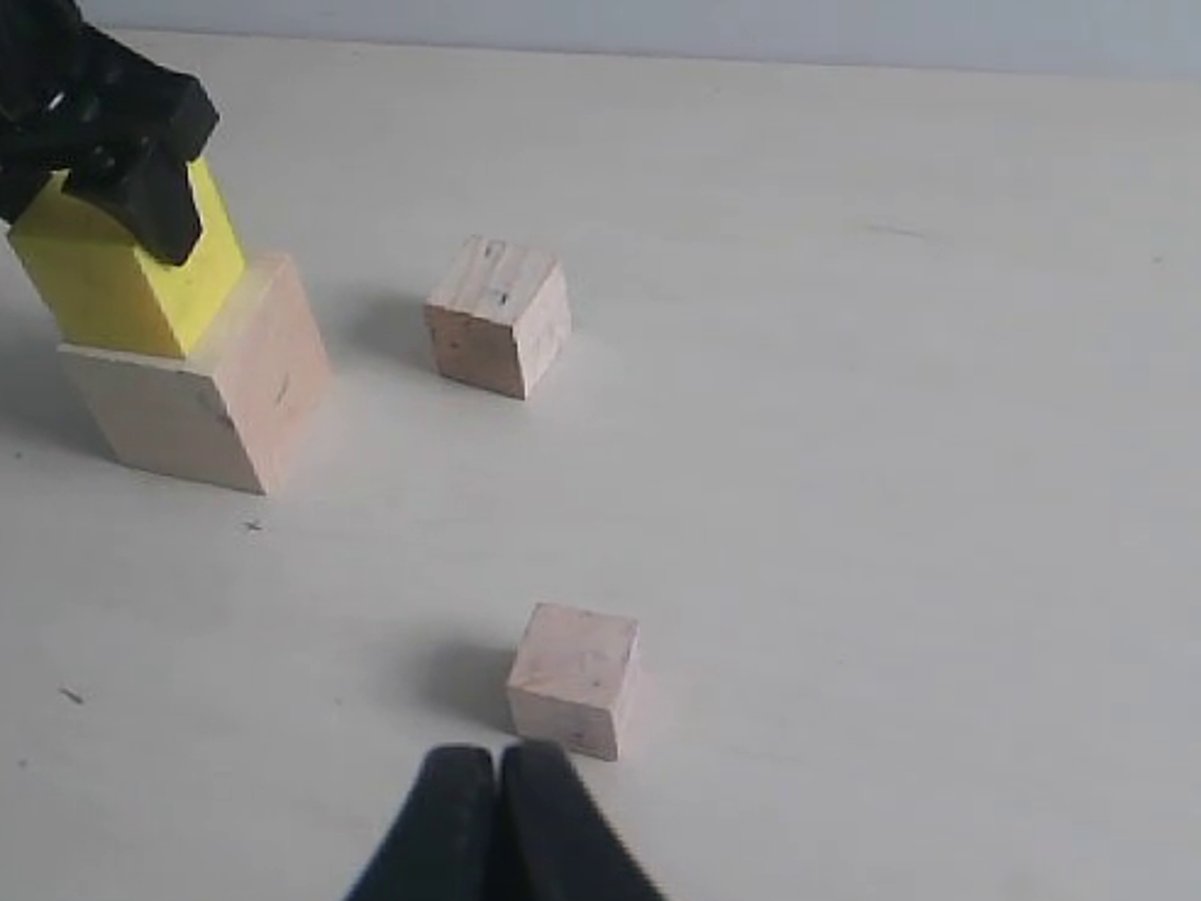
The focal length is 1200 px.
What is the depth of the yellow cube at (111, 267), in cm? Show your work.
Real span ≈ 8.6 cm
Endpoints: (30, 278), (241, 252)
Span in the image = √((241 - 30)² + (278 - 252)²) = 213 px
Depth = focal length · real span / span in the image = 1200 · 8.6 / 213 = 48.5 cm
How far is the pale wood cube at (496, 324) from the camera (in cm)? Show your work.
Real span ≈ 6.6 cm
Endpoints: (478, 384), (519, 248)
Span in the image = √((519 - 478)² + (384 - 248)²) = 142 px
Depth = focal length · real span / span in the image = 1200 · 6.6 / 142 = 55.8 cm
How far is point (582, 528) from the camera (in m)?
0.519
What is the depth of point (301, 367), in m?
0.567
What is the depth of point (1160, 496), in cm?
48.6
